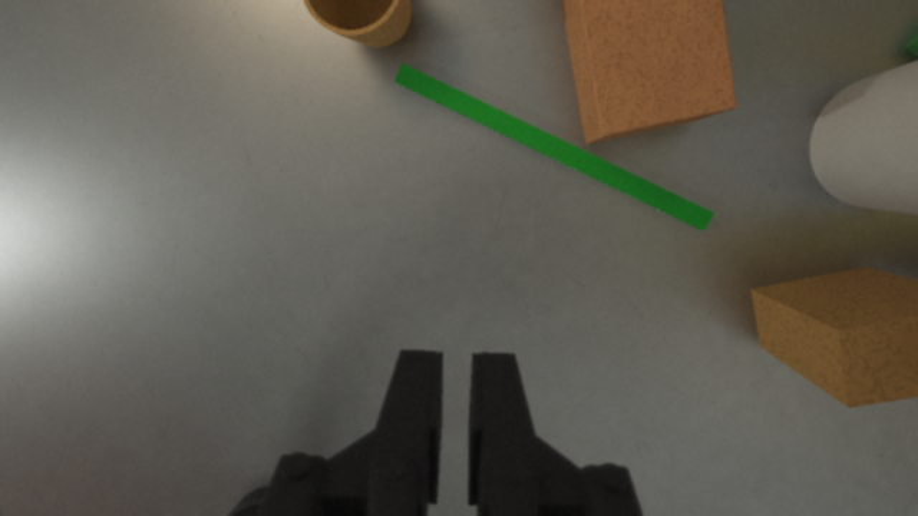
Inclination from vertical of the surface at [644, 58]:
90 degrees
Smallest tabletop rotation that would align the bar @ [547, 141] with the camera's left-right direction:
26 degrees
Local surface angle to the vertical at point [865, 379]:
90 degrees
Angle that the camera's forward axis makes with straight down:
11 degrees
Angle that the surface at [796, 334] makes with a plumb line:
0 degrees
